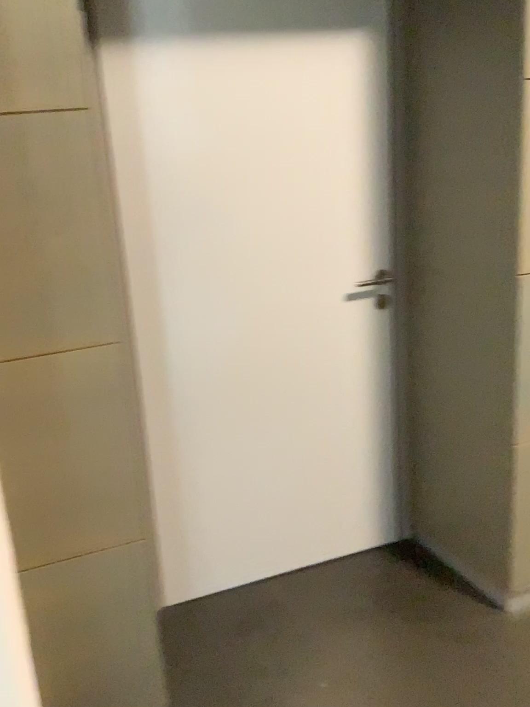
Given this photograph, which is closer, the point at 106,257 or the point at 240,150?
the point at 106,257

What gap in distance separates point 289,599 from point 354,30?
5.95 feet

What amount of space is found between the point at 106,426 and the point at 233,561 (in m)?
1.01

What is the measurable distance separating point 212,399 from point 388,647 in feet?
2.98

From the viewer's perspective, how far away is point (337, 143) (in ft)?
7.30

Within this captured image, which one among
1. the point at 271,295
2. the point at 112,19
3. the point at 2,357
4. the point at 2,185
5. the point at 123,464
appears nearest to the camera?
the point at 2,185

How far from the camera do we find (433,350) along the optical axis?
96.5 inches

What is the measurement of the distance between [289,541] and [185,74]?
1.56 m

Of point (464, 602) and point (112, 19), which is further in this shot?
point (464, 602)

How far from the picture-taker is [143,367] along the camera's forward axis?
222 centimetres

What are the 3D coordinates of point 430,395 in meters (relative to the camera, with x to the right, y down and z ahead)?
(0.56, 0.14, 2.51)

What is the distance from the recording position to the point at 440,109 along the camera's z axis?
2.18m

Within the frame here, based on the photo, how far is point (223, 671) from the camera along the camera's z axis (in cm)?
218

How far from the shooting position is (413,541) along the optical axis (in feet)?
8.95

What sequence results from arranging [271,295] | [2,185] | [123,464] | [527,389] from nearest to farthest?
1. [2,185]
2. [123,464]
3. [527,389]
4. [271,295]

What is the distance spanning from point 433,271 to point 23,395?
53.6 inches

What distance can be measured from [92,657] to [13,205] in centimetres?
112

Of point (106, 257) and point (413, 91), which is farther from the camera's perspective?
point (413, 91)

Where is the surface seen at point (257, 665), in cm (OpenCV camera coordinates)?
(-2, 91, 220)

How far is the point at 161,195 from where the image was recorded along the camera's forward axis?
2083 mm

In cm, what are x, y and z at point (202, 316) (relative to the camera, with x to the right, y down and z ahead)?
(-19, -11, 223)

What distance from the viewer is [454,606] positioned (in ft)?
7.86

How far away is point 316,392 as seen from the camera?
2.44m
